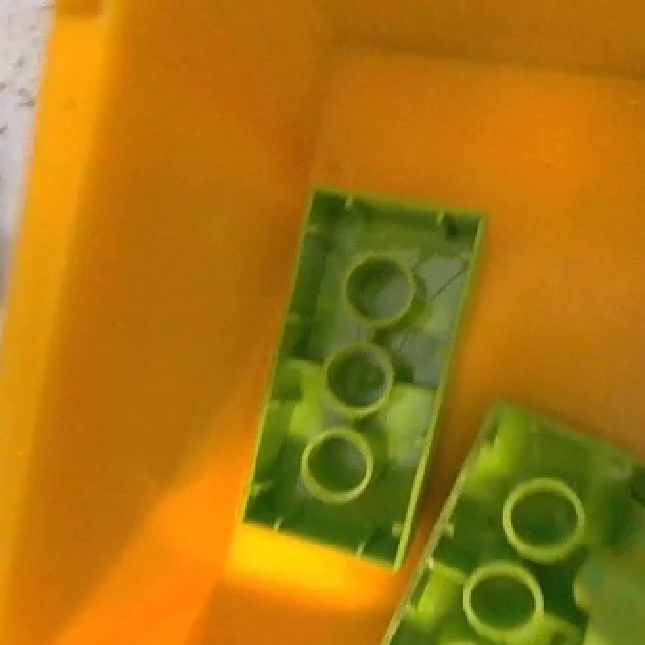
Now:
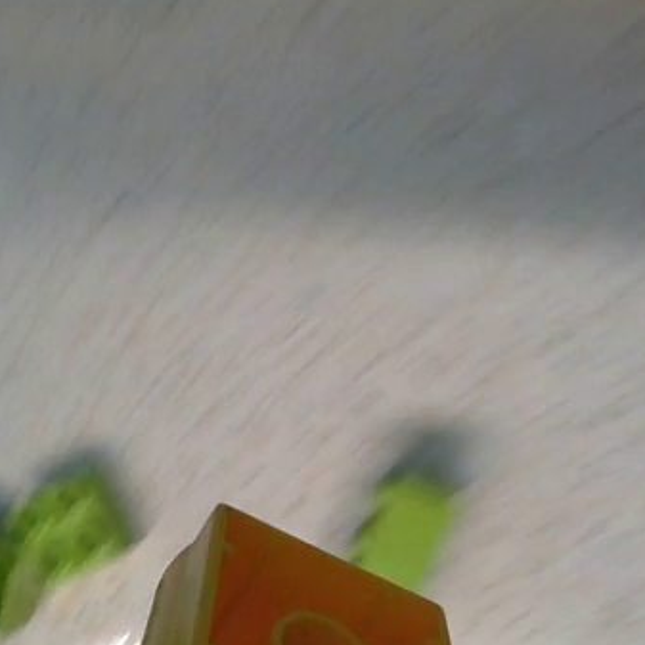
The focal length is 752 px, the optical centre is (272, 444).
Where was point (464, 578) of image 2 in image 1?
out of view
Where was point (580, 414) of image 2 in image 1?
out of view
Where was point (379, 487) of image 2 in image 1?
out of view
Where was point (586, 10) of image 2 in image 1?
out of view
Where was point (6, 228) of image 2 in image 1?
out of view
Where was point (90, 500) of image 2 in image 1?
out of view
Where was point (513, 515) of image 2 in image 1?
out of view
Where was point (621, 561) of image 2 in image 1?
out of view
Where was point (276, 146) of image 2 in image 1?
out of view
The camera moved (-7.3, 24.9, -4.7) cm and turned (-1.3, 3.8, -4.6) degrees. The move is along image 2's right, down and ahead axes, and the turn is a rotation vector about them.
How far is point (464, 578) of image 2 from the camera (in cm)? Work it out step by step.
In image 1: out of view, so can't triangulate
Depth ~ 23.9 cm
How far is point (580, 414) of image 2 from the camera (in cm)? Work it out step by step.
In image 1: out of view, so can't triangulate
Depth ~ 22.6 cm
